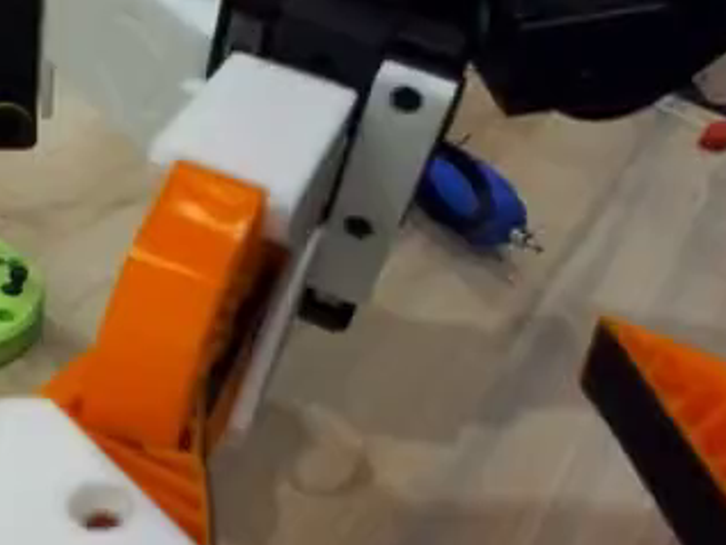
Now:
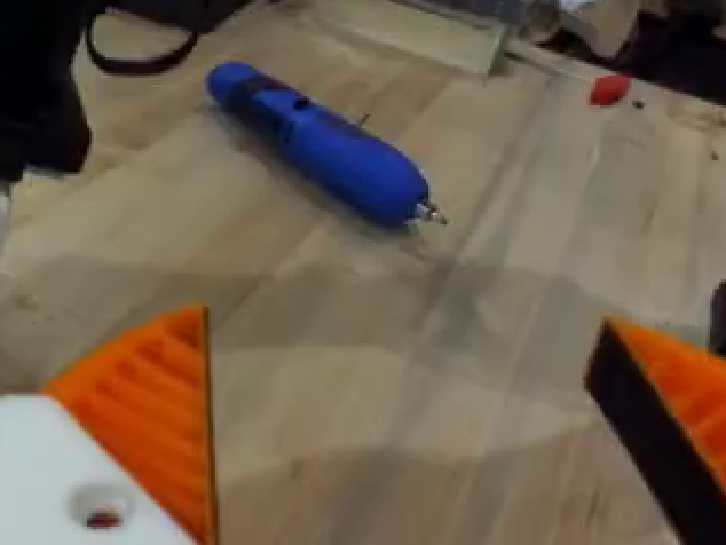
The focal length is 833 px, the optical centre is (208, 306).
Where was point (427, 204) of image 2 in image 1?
[523, 231]
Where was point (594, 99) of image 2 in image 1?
[703, 144]
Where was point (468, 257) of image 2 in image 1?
[558, 288]
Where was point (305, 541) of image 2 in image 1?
out of view
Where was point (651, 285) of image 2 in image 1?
out of view
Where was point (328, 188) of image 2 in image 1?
[422, 205]
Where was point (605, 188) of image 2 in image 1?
[708, 235]
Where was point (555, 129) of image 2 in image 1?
[660, 170]
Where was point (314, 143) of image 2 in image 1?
hidden
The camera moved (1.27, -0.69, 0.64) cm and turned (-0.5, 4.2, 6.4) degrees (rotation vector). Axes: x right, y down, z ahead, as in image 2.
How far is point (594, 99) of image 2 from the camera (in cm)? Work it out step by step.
Match in image 1: (703, 144)
Lens distortion: small
With the camera's turn undone = (703, 144) rotated by (0.5, -4.2, -6.4) degrees = (604, 94)
Parallax in x = 604 - 594 = 10 px
Pixels from centre = 604 - 208 = 396 px
Depth = (focal length * move right - pixels from centre * move ahead) / parallax = (833 * 1.27 - 396 * 0.64) / 10 = (1057.91 - 253.44) / 10 = 804.47 / 10 = 80.4 cm
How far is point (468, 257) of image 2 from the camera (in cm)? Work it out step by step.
Match in image 1: (558, 288)
Lens distortion: small
With the camera's turn undone = (558, 288) rotated by (0.5, -4.2, -6.4) degrees = (484, 247)
Parallax in x = 484 - 468 = 16 px
Pixels from centre = 484 - 208 = 276 px
Depth = (focal length * move right - pixels from centre * move ahead) / parallax = (833 * 1.27 - 276 * 0.64) / 16 = (1057.91 - 176.64) / 16 = 881.27 / 16 = 55.1 cm
